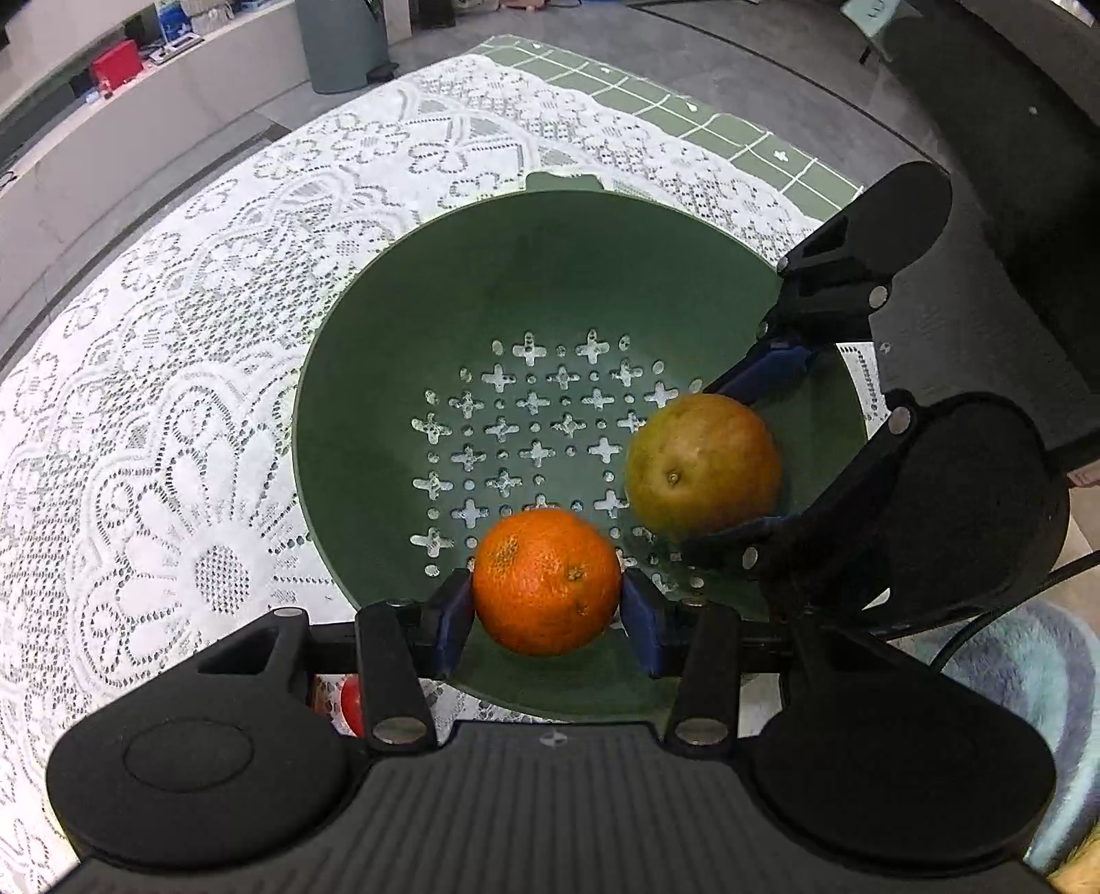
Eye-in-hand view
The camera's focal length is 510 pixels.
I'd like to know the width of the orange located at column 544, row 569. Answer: 0.041 metres.
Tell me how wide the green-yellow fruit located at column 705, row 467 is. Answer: 0.056 metres.
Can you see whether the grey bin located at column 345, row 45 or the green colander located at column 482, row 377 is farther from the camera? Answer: The grey bin.
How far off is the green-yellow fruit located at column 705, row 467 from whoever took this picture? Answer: 0.167 metres.
